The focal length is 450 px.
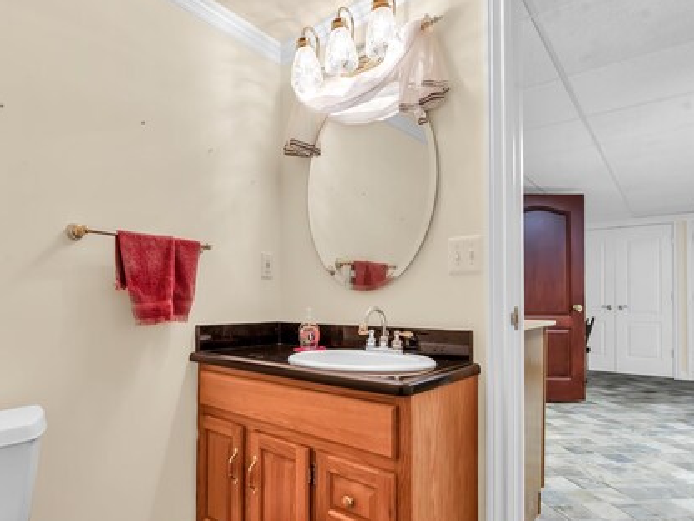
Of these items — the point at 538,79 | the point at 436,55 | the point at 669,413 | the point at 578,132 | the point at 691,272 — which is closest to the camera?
the point at 436,55

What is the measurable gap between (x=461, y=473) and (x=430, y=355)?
406 millimetres

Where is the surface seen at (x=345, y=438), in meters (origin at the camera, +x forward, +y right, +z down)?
(1.29, -0.01, 0.51)

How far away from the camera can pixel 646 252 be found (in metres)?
6.59

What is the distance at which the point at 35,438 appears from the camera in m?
1.02

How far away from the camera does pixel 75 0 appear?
1.45 metres

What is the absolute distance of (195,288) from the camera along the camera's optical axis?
1747 millimetres

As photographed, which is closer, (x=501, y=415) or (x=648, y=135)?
(x=501, y=415)

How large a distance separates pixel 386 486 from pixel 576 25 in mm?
2014

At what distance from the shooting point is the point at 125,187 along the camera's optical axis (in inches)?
61.0

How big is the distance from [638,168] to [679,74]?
1.99 meters

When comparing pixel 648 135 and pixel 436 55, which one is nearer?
pixel 436 55

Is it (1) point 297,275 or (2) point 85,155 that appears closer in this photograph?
(2) point 85,155

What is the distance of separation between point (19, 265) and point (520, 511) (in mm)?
1766

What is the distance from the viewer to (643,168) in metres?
4.40

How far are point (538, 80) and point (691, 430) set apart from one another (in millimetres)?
3188

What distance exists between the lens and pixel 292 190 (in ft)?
7.21

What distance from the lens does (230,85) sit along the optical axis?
2.00m

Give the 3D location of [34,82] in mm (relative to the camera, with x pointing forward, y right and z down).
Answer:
(1329, -979, -555)

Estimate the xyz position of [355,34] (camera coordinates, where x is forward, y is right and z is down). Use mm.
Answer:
(2000, 18, -951)

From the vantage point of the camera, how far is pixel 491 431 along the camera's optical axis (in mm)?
1522

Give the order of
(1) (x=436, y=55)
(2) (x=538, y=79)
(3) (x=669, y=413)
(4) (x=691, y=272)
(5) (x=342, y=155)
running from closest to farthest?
(1) (x=436, y=55)
(5) (x=342, y=155)
(2) (x=538, y=79)
(3) (x=669, y=413)
(4) (x=691, y=272)

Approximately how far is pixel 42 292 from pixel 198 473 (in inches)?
36.8
